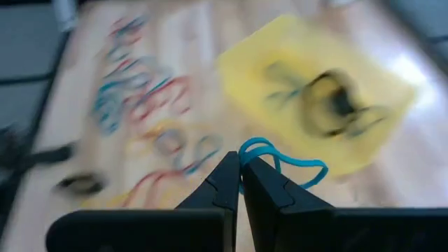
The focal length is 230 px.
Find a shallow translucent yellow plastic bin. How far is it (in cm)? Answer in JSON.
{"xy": [290, 43], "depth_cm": 47.0}
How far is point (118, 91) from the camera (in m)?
0.401
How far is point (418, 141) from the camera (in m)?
0.352
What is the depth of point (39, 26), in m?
0.503
